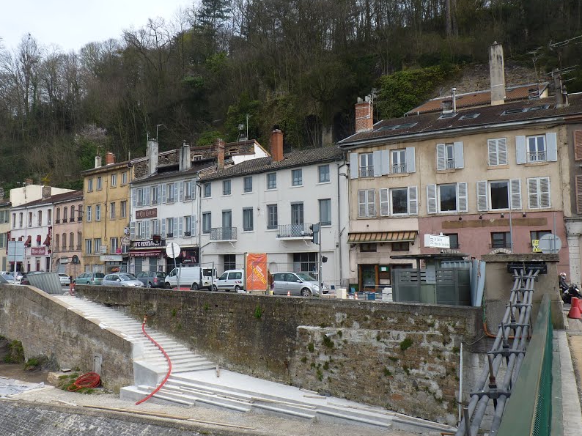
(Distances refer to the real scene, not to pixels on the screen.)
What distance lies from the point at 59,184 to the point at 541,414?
5962 cm

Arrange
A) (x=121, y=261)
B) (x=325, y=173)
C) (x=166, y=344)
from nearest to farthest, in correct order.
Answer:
1. (x=166, y=344)
2. (x=325, y=173)
3. (x=121, y=261)

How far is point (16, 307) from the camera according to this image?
26.4 metres

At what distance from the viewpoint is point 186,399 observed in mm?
16711

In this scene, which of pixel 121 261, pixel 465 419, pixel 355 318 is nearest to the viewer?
pixel 465 419

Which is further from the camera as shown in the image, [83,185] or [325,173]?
[83,185]

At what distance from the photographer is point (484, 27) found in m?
42.7

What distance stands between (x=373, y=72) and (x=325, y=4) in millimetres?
7881

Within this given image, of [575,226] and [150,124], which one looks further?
[150,124]

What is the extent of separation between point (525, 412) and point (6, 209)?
189 feet

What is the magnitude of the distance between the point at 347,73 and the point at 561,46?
14.3m

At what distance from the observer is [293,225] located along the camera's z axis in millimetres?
33344

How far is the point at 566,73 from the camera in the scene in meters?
34.7

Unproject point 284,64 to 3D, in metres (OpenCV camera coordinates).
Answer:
(-0.53, -12.76, 48.12)

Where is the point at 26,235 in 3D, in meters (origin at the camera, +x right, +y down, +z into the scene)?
(-23.88, 1.59, 51.92)

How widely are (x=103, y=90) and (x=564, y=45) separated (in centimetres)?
4269

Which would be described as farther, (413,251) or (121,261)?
(121,261)

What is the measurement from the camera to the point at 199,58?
58011 millimetres

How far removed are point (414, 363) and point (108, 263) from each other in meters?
34.0

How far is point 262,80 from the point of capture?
49.6 m

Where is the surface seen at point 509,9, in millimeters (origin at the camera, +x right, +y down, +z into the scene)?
(15907, -15209, 42412)

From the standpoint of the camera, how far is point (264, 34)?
51093mm

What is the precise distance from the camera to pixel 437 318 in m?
14.5
